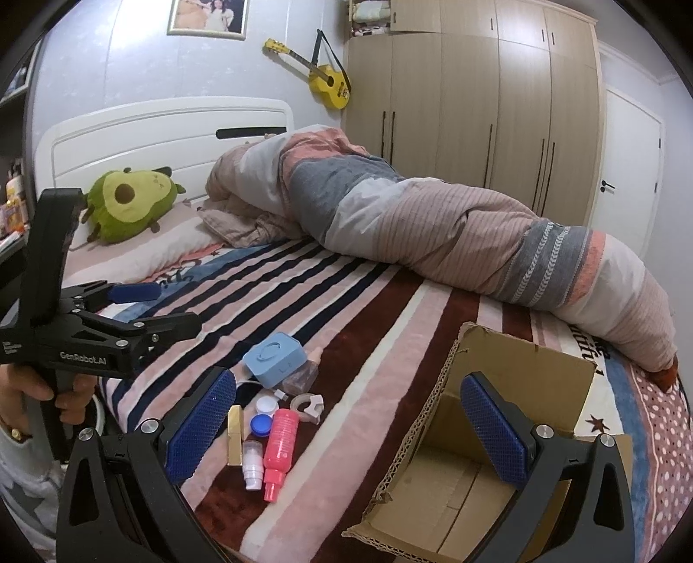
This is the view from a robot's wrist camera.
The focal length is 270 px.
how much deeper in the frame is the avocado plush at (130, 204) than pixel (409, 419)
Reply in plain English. Estimated 30.6 centimetres.
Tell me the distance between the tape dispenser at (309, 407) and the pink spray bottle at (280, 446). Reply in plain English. Around 7.0 centimetres.
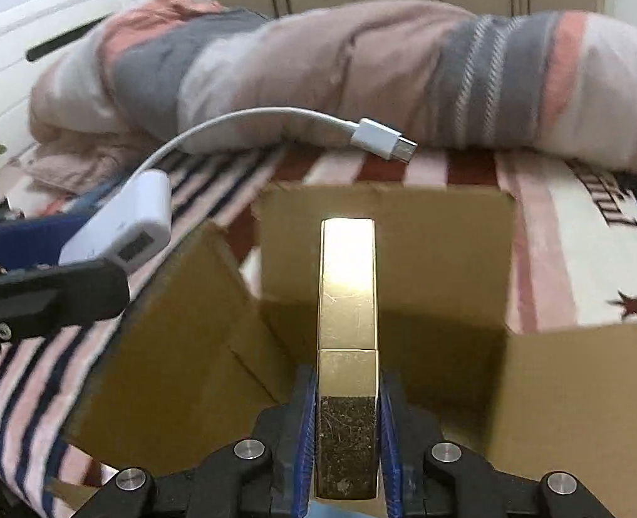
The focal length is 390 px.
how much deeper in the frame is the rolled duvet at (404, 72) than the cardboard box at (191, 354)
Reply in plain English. Estimated 29.3 centimetres.
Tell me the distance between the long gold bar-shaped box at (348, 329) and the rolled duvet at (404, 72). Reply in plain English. Around 47.8 centimetres.
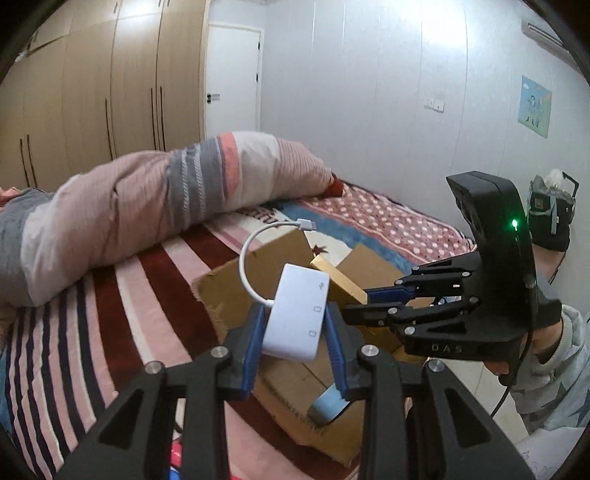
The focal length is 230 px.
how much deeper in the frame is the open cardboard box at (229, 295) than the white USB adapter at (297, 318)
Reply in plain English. Estimated 10.9 centimetres.
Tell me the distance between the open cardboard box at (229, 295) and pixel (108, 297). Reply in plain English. Around 38.9 centimetres.
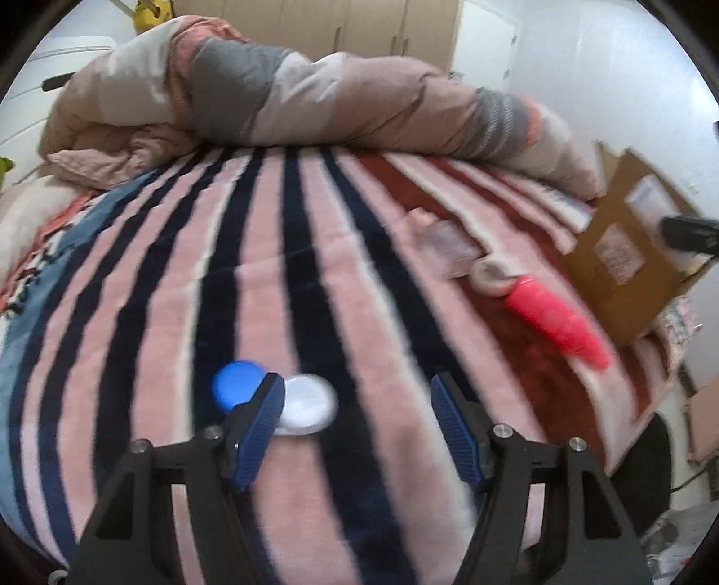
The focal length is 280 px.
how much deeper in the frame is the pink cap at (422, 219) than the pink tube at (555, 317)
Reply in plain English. Estimated 7.8 centimetres.
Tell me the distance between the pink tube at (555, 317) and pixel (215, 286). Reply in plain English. Around 26.8 centimetres.
